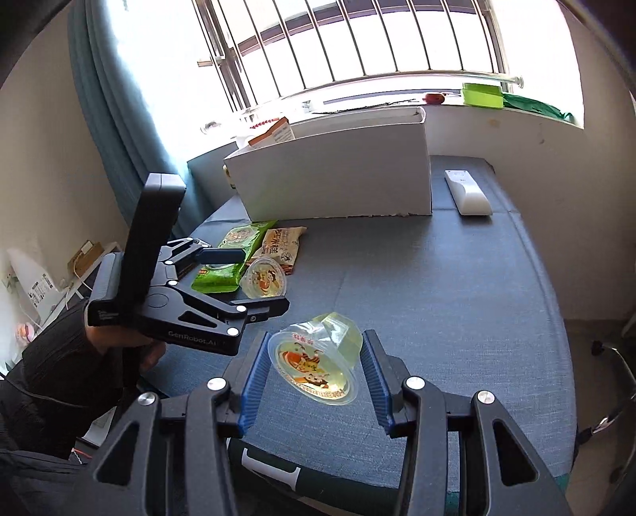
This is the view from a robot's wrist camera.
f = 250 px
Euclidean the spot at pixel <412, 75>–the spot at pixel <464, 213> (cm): 75.2
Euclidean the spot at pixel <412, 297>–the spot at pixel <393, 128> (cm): 18.1
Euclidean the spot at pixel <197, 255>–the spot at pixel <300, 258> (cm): 11.8
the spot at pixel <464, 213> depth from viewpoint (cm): 25.7
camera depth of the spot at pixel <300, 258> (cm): 28.6
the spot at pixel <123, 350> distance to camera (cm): 15.9
